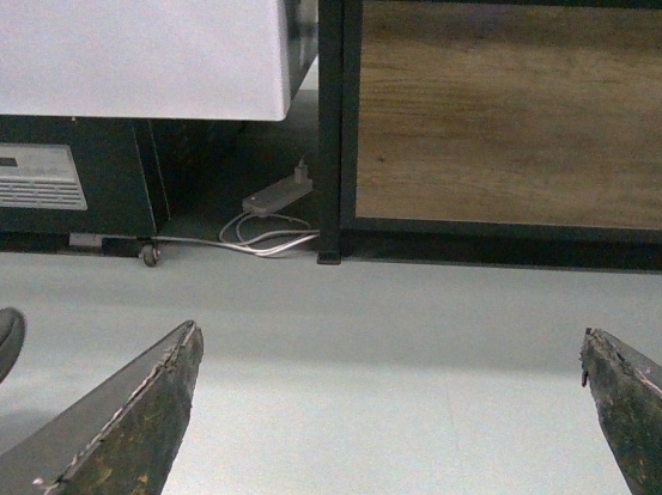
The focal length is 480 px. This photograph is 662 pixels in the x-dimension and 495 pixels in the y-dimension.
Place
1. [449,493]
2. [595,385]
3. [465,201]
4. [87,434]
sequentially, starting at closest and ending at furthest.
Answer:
[87,434] → [595,385] → [449,493] → [465,201]

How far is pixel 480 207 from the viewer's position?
2.936ft

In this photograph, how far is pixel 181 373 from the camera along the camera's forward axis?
89mm

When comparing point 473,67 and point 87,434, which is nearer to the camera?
point 87,434

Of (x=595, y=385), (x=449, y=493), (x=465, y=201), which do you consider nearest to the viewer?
(x=595, y=385)

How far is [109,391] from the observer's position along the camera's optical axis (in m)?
0.08

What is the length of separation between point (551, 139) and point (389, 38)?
12.98 inches

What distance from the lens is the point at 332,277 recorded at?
3.234 ft

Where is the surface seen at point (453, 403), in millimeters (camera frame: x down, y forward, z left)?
(243, 738, -190)

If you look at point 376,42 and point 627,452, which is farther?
point 376,42

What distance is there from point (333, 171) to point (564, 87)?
1.374ft

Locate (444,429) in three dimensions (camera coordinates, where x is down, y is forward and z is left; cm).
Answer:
(26.9, 69.8, -16.8)

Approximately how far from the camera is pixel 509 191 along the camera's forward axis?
87.3 centimetres

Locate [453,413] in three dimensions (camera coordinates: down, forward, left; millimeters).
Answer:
(253, 722, -186)

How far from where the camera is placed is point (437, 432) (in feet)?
2.28

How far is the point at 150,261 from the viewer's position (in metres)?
1.00

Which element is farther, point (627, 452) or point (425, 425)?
point (425, 425)

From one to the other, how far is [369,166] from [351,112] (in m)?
0.10

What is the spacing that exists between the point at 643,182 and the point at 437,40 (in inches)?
18.42

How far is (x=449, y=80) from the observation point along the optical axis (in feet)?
2.57

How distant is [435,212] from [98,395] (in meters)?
0.88

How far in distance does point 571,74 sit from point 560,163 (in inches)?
6.00

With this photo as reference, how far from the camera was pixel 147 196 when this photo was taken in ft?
3.19
